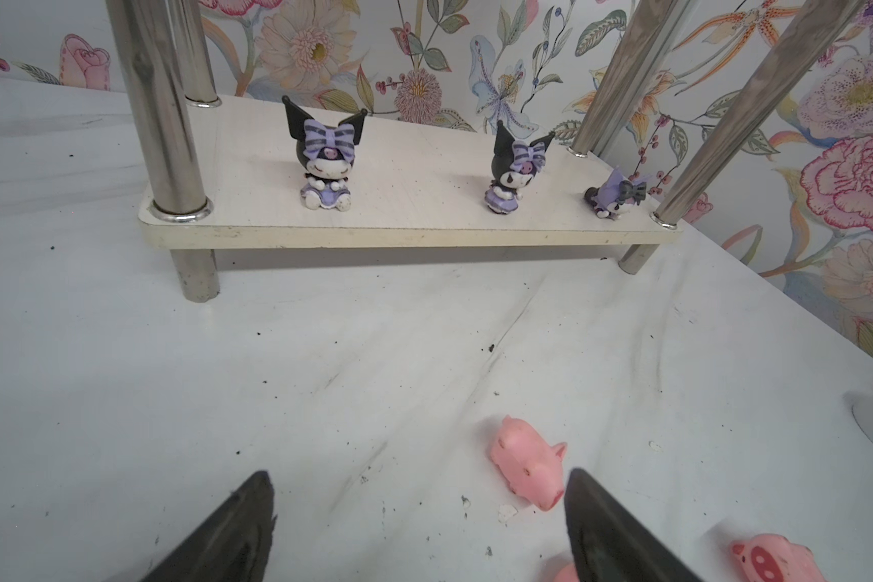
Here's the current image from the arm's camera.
To get the purple figurine at pixel (325,144) closer to the gripper, should someone slide it right or left in the camera image? Answer in JSON.
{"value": "right"}

Pushed sideways the short way to the frame's border, which border does the purple-white figurine at pixel (619,193) hit, right or left? Answer in JSON.
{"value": "right"}

To tow the purple-white figurine at pixel (619,193) toward the nearer side edge of the picture, do you pull it right? Answer in JSON.
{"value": "yes"}

